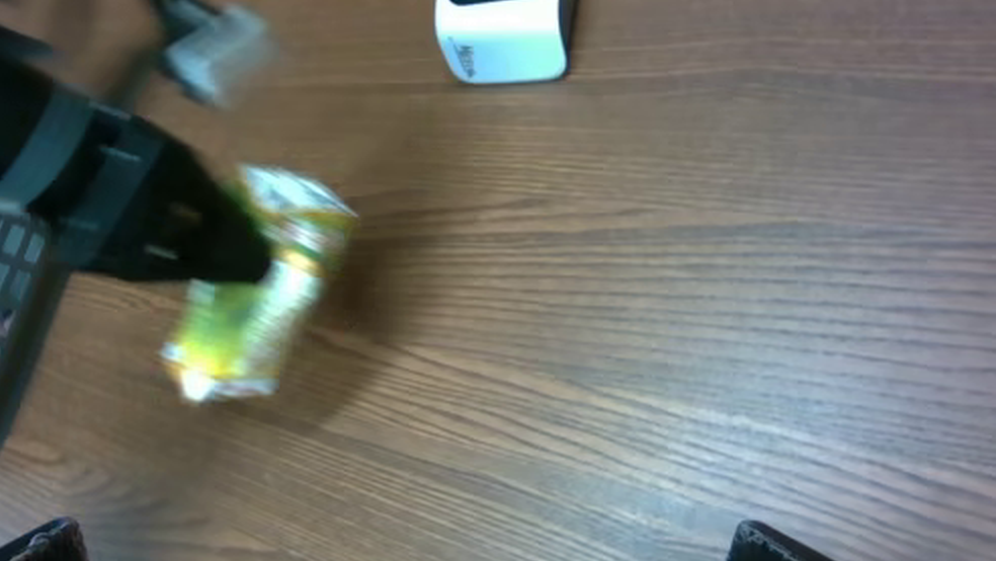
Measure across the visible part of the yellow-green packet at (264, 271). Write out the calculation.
Actual span ≈ 13.3 cm
Edges: (210, 399), (304, 179)
Span in pixels = √((304 - 210)² + (399 - 179)²) = 239 px
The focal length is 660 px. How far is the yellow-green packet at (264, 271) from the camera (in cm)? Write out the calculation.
Depth = focal length · actual span / span in pixels = 660 · 13.3 / 239 = 36.7 cm
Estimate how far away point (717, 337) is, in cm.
38.2
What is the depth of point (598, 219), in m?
0.43
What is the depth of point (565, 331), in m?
0.42
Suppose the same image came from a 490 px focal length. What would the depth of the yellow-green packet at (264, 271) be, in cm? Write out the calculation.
Depth = focal length · actual span / span in pixels = 490 · 13.3 / 239 = 27.3 cm
